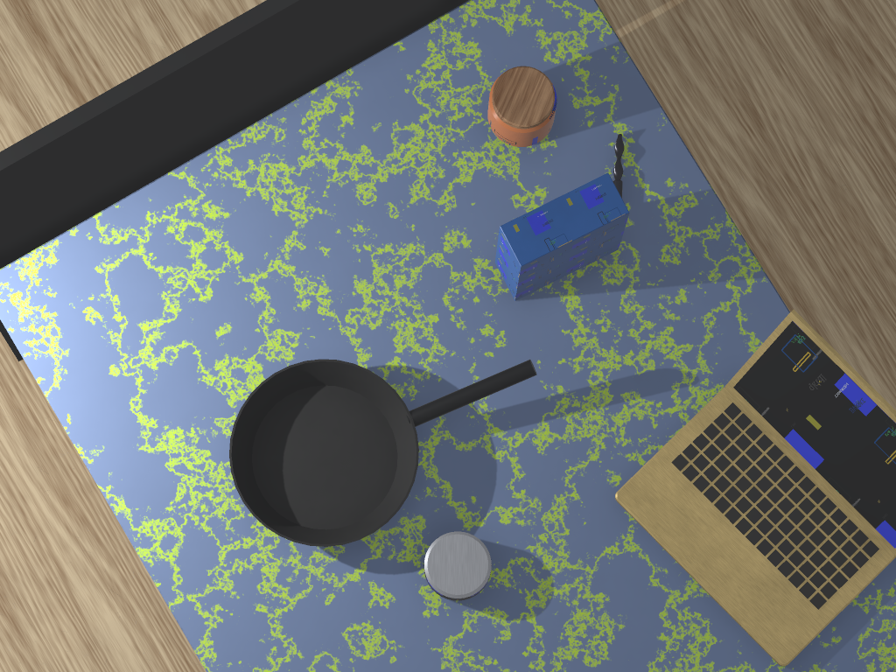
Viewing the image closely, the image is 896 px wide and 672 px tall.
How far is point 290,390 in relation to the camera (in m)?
4.42

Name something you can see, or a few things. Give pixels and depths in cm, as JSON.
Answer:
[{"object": "laptop", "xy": [779, 490], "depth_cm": 440.1}, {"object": "jar", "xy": [521, 106], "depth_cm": 439.6}]

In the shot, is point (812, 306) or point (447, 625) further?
point (812, 306)

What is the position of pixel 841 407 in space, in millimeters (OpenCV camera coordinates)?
(490, 89, 4308)

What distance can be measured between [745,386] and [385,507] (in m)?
0.48

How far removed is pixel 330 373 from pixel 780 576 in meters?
0.63

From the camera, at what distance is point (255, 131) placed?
449.0 cm

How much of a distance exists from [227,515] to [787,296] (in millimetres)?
1077

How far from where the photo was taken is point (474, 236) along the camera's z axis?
14.661 feet

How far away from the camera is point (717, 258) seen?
175.90 inches

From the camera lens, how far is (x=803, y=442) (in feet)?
14.39

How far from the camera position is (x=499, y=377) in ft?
14.33

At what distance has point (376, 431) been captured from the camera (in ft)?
14.49

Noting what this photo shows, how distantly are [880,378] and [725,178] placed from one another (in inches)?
14.72

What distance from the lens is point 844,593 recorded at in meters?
4.38

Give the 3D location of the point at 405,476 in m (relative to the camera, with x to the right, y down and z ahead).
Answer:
(-0.054, 0.178, 4.382)

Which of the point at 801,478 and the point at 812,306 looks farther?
the point at 812,306
